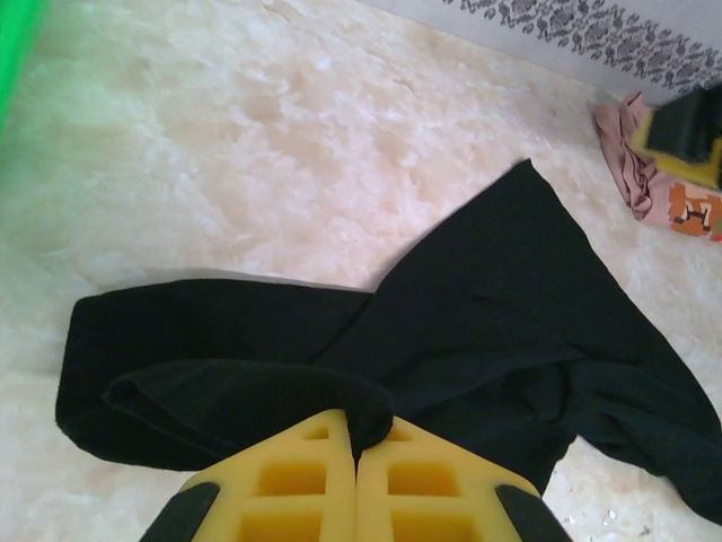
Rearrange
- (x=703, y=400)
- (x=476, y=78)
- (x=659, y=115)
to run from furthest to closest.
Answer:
(x=476, y=78)
(x=703, y=400)
(x=659, y=115)

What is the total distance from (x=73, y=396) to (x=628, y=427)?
1.382 feet

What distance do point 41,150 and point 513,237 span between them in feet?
1.401

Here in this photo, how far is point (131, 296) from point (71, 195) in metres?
0.096

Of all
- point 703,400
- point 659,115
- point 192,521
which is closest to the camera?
point 192,521

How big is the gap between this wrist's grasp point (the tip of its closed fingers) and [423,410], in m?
0.249

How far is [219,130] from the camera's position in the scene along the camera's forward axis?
0.389 metres

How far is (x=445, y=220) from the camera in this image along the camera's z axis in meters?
0.443

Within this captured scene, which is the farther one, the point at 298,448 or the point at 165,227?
the point at 165,227

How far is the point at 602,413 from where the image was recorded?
1.221 feet

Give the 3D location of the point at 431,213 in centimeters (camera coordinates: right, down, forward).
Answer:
(7.8, -6.0, 44.2)

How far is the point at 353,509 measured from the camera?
62 millimetres

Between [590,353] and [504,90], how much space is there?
34.2 cm

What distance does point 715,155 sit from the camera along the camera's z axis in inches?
14.42

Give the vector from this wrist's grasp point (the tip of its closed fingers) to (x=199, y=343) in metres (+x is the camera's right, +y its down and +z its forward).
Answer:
(-0.106, 0.013, 0.207)

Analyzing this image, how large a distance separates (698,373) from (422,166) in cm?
39.4

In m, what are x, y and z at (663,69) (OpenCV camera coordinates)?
(0.446, -0.295, 0.631)

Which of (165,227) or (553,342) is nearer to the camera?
(165,227)

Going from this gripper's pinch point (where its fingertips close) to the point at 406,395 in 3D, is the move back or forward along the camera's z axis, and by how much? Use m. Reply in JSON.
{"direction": "forward", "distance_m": 0.232}

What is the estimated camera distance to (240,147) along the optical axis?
1.282ft

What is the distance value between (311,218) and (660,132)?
0.313 meters

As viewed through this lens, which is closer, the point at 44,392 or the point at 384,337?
the point at 44,392

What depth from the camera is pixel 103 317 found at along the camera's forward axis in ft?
0.926

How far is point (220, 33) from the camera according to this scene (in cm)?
43.2

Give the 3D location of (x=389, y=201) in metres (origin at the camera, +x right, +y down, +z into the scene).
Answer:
(0.035, -0.070, 0.429)

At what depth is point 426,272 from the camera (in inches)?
15.88

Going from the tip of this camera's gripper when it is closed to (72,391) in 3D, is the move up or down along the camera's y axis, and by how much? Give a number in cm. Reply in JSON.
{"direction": "down", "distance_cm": 3.4}
